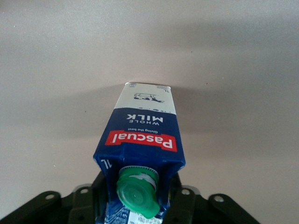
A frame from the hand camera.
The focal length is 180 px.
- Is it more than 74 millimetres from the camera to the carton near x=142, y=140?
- yes
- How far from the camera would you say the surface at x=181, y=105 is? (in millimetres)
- about 319 millimetres
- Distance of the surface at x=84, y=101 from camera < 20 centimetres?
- no
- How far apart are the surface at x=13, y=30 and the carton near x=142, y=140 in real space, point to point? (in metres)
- about 0.272 metres
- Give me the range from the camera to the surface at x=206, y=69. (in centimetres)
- about 29.0 centimetres
